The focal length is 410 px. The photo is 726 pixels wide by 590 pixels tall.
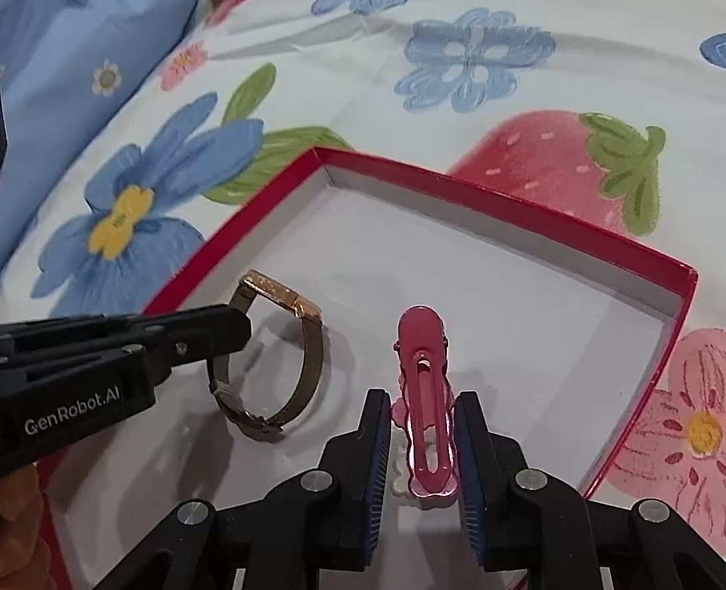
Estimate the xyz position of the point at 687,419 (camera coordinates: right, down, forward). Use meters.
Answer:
(0.105, 0.042, 0.099)

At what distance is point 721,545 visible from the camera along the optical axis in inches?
2.82

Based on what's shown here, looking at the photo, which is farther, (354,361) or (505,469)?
(354,361)

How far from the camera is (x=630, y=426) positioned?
88 mm

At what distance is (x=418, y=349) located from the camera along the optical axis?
0.447ft

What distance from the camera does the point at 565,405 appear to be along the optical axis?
121 millimetres

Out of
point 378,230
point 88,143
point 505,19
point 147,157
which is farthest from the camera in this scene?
point 88,143

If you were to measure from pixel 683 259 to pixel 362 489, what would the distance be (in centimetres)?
14.3

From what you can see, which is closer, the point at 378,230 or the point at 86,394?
the point at 86,394

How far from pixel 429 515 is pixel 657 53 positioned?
27.1 cm

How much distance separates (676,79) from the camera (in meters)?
0.156

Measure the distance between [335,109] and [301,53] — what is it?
0.101m

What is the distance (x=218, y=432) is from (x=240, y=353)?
0.130 ft

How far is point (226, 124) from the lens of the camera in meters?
0.311

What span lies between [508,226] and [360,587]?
14.9 centimetres

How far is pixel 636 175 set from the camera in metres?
0.145

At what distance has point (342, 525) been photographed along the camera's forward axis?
0.068 metres

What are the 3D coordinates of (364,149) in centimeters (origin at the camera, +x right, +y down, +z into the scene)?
(-0.1, -9.0, 24.5)

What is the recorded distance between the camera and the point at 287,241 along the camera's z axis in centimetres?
22.4

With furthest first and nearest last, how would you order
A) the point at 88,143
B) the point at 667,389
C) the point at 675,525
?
the point at 88,143, the point at 667,389, the point at 675,525

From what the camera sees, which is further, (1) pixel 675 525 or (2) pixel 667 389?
(2) pixel 667 389

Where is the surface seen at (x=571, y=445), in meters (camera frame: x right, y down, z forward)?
(0.066, 0.049, 0.114)

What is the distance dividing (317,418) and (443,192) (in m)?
0.112
